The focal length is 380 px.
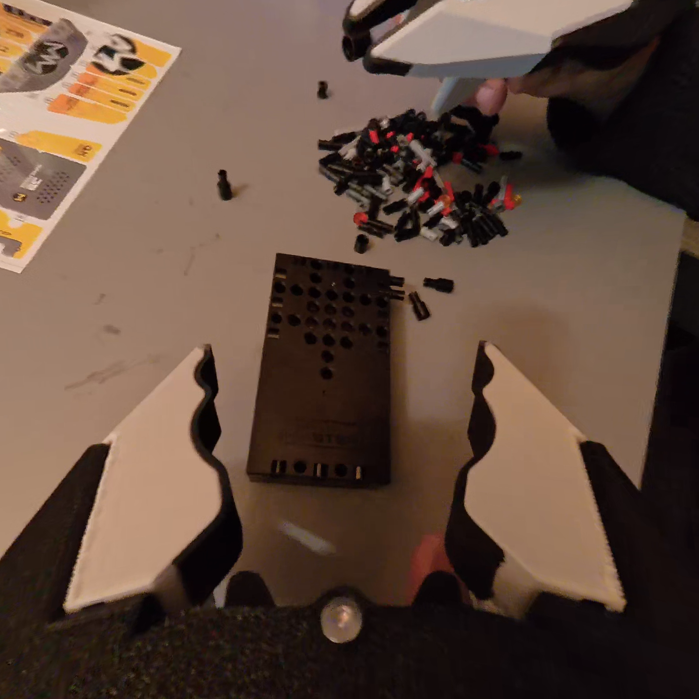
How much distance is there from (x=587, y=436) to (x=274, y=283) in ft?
0.59

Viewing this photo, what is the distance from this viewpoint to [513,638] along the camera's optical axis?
0.05 m

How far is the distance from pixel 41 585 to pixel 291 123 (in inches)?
10.84

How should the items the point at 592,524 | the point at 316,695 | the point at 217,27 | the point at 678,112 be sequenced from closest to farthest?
the point at 316,695 < the point at 592,524 < the point at 678,112 < the point at 217,27

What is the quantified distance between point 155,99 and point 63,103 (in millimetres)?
50

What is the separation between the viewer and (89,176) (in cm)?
21.3

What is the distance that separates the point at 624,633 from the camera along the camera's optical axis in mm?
51

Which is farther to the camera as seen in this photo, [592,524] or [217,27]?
[217,27]

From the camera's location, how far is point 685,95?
250 mm

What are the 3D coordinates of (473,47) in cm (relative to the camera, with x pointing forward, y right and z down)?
(13.6, 4.1, -9.9)

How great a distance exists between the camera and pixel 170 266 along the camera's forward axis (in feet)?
0.65

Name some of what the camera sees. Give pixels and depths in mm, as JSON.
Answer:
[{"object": "desk", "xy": [42, 368], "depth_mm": 163}]

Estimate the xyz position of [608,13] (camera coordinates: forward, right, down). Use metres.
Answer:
(0.147, 0.092, -0.118)

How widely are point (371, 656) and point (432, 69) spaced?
165 millimetres

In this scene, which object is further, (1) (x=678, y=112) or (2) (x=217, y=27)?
(2) (x=217, y=27)

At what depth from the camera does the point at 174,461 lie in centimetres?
7.9

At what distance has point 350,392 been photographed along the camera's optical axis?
0.16 meters

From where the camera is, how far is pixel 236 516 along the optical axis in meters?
0.07
